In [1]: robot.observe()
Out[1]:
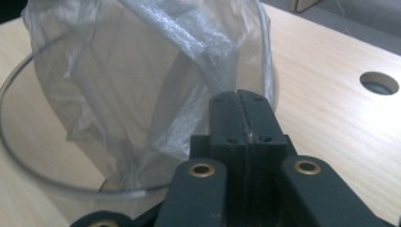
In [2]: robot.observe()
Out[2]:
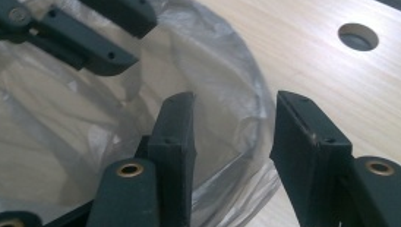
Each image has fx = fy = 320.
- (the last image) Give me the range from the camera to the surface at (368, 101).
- It's about 34 centimeters away.
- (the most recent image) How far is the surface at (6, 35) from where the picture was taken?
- 12 centimeters.
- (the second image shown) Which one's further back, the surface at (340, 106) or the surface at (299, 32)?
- The surface at (299, 32) sits farther back.
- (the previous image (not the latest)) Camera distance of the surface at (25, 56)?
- 49 centimeters from the camera.
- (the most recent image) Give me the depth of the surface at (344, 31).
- Roughly 40 centimeters from the viewpoint.
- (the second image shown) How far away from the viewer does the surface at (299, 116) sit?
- About 8 centimeters.
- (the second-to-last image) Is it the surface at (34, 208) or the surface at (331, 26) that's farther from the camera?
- Probably the surface at (331, 26).
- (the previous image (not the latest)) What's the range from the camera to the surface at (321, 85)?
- 43 centimeters from the camera.
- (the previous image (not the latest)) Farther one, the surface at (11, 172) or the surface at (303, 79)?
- The surface at (303, 79), by depth.
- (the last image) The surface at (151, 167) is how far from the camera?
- The camera is 7 centimeters from the surface at (151, 167).
